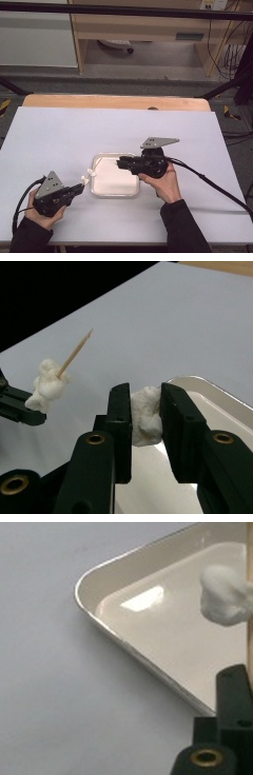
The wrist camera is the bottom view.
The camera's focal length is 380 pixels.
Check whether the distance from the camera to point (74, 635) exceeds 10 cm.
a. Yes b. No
a
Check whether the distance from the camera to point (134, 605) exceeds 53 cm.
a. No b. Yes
a
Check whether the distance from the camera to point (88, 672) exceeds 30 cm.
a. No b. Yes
a
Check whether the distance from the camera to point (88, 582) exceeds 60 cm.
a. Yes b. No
b
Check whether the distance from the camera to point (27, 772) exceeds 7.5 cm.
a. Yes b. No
a
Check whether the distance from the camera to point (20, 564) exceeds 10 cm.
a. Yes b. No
a
